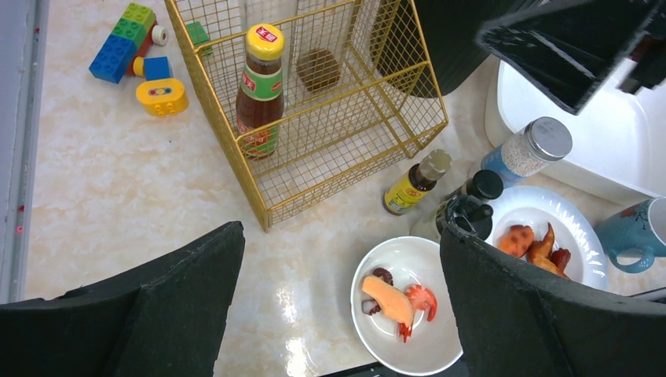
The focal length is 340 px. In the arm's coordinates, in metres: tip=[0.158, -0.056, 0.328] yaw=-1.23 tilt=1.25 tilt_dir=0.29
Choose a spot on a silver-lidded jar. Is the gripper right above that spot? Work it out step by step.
Silver-lidded jar: pixel (528, 150)
Spot straight below the gripper: (296, 293)
Offset right in the picture ~ 0.273 m
Offset up in the picture ~ 0.165 m
Picture right, in the arm's axes = (cos(yaw), sin(yaw)) = (cos(-1.23), sin(-1.23)) = (0.334, -0.942)
Picture up, in the arm's axes = (-sin(yaw), cos(yaw)) = (0.942, 0.334)
Move = offset right * picture right + offset up * picture up = 0.273 * (0.334, -0.942) + 0.165 * (0.942, 0.334) = (0.247, -0.202) m
New position = tip + move = (0.158, -0.056) + (0.247, -0.202) = (0.405, -0.258) m
Length of the move = sqrt(0.247**2 + (-0.202)**2) = 0.319 m
Lined up (within 0.02 m)? 0.319 >= 0.02, so no
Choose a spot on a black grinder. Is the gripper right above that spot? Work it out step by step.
Black grinder: pixel (464, 213)
Spot straight below the gripper: (296, 293)
Offset right in the picture ~ 0.185 m
Offset up in the picture ~ 0.084 m
Picture right, in the arm's axes = (cos(yaw), sin(yaw)) = (cos(-1.23), sin(-1.23)) = (0.334, -0.942)
Picture up, in the arm's axes = (-sin(yaw), cos(yaw)) = (0.942, 0.334)
Move = offset right * picture right + offset up * picture up = 0.185 * (0.334, -0.942) + 0.084 * (0.942, 0.334) = (0.141, -0.146) m
New position = tip + move = (0.158, -0.056) + (0.141, -0.146) = (0.299, -0.202) m
Length of the move = sqrt(0.141**2 + (-0.146)**2) = 0.203 m
Lined up (within 0.02 m)? 0.203 >= 0.02, so no
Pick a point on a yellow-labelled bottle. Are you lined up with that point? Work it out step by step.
Yellow-labelled bottle: pixel (412, 184)
Spot straight below the gripper: (296, 293)
Offset right in the picture ~ 0.128 m
Offset up in the picture ~ 0.120 m
Picture right, in the arm's axes = (cos(yaw), sin(yaw)) = (cos(-1.23), sin(-1.23)) = (0.334, -0.942)
Picture up, in the arm's axes = (-sin(yaw), cos(yaw)) = (0.942, 0.334)
Move = offset right * picture right + offset up * picture up = 0.128 * (0.334, -0.942) + 0.120 * (0.942, 0.334) = (0.156, -0.080) m
New position = tip + move = (0.158, -0.056) + (0.156, -0.080) = (0.314, -0.136) m
Length of the move = sqrt(0.156**2 + (-0.080)**2) = 0.175 m
Lined up (within 0.02 m)? 0.175 >= 0.02, so no
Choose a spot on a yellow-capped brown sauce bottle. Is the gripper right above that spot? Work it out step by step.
Yellow-capped brown sauce bottle: pixel (260, 87)
Spot straight below the gripper: (296, 293)
Offset right in the picture ~ -0.055 m
Offset up in the picture ~ 0.174 m
Picture right, in the arm's axes = (cos(yaw), sin(yaw)) = (cos(-1.23), sin(-1.23)) = (0.334, -0.942)
Picture up, in the arm's axes = (-sin(yaw), cos(yaw)) = (0.942, 0.334)
Move = offset right * picture right + offset up * picture up = -0.055 * (0.334, -0.942) + 0.174 * (0.942, 0.334) = (0.146, 0.110) m
New position = tip + move = (0.158, -0.056) + (0.146, 0.110) = (0.304, 0.054) m
Length of the move = sqrt(0.146**2 + 0.110**2) = 0.183 m
Lined up (within 0.02 m)? 0.183 >= 0.02, so no
